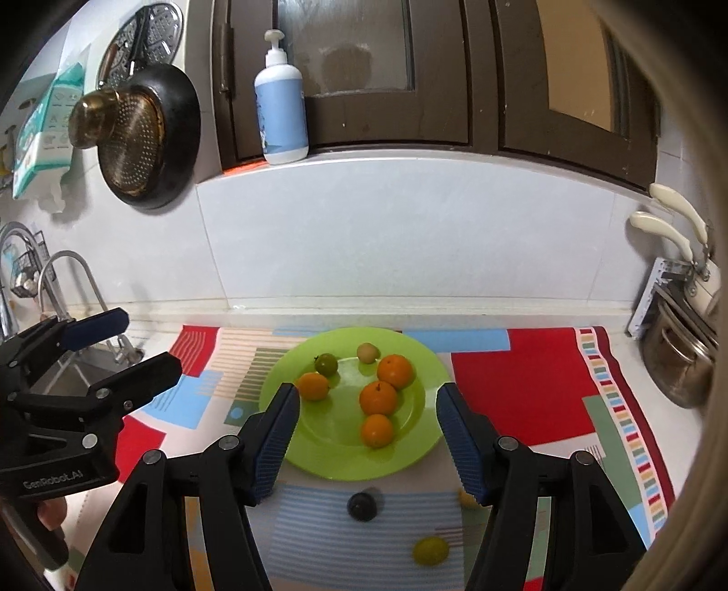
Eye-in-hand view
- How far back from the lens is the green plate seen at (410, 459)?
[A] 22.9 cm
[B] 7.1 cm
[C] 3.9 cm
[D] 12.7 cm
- [A] 22.9 cm
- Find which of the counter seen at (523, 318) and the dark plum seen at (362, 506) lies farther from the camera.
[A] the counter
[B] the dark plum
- [A] the counter
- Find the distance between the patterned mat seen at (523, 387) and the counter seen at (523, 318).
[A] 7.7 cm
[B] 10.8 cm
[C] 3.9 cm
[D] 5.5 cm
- [B] 10.8 cm
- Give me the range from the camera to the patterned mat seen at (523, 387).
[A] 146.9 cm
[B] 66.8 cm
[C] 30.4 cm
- [C] 30.4 cm
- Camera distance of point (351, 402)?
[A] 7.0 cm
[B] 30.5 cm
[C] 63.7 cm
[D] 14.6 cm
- [B] 30.5 cm
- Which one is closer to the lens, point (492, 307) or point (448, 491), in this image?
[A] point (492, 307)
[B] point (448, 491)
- [B] point (448, 491)
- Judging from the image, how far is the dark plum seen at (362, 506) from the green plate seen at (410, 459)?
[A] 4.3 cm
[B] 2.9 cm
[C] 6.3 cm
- [C] 6.3 cm
